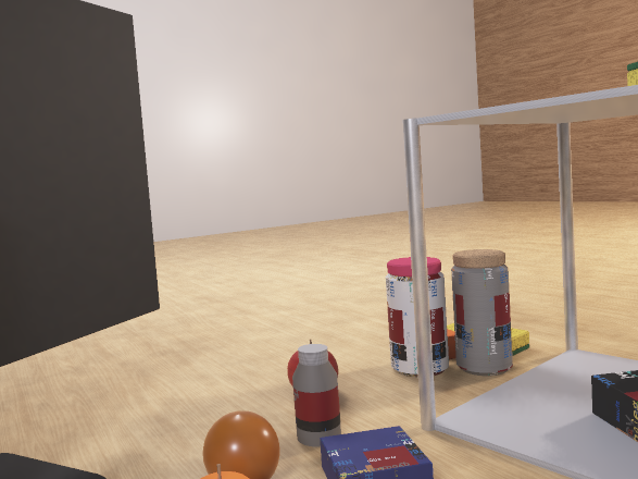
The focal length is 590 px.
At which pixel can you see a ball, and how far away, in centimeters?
(242,446), 48.7 centimeters

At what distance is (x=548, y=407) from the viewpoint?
2.097ft

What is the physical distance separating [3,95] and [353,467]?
0.441 metres

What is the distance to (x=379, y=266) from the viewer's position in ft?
5.323

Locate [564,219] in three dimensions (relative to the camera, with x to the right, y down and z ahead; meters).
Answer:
(0.322, -0.027, 0.799)

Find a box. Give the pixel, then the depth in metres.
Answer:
[376, 468], 0.484 metres

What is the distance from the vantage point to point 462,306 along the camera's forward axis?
0.756 m

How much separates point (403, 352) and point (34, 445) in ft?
1.453

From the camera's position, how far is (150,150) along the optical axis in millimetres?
2672

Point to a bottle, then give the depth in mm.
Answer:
[315,395], 584 mm

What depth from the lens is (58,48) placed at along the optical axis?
56.4cm

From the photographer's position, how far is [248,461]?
485 millimetres

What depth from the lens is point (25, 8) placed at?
53.0 centimetres

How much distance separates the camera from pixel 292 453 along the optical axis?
58.0 centimetres

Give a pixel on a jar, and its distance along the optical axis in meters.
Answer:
(482,311), 0.743 meters

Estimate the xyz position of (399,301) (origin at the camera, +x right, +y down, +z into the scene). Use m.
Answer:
(0.101, 0.077, 0.758)
